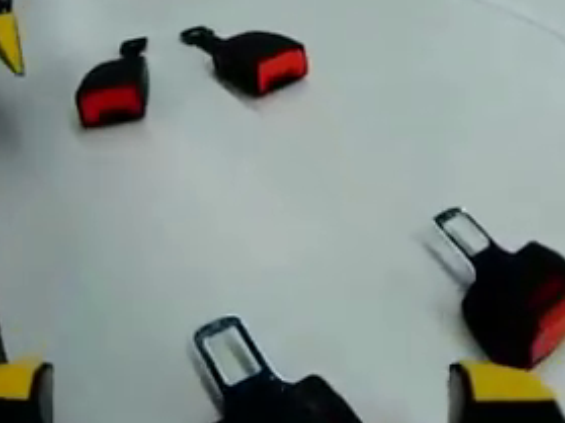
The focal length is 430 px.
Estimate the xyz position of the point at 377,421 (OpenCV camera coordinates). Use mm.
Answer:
(38, 81, 149)

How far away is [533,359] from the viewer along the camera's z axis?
14.3 centimetres

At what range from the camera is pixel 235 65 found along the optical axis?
304mm

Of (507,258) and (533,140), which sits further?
(533,140)

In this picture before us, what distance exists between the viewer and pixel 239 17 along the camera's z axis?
0.429 metres

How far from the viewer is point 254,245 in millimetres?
212

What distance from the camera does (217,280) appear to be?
0.649ft

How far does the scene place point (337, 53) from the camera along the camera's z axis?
1.165 feet

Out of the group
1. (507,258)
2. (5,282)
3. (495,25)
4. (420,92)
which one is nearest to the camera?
(507,258)

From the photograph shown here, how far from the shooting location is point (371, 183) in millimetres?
240

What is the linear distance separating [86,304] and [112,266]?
0.025m

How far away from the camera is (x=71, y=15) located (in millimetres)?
500

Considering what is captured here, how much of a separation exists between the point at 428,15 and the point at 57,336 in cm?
46.3

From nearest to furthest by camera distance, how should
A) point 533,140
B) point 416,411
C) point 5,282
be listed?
point 416,411, point 5,282, point 533,140

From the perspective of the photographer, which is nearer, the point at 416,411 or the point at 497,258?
the point at 416,411

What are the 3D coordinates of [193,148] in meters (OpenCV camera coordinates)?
(-0.057, -0.040, 0.267)

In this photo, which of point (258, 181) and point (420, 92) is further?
point (420, 92)

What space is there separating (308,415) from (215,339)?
66 mm

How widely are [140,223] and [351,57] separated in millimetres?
232

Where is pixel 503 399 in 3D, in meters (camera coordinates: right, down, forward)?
(0.048, 0.040, 0.076)

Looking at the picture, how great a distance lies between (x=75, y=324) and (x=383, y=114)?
0.233m

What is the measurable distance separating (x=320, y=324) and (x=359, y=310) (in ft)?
0.061

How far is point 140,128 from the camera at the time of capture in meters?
0.287
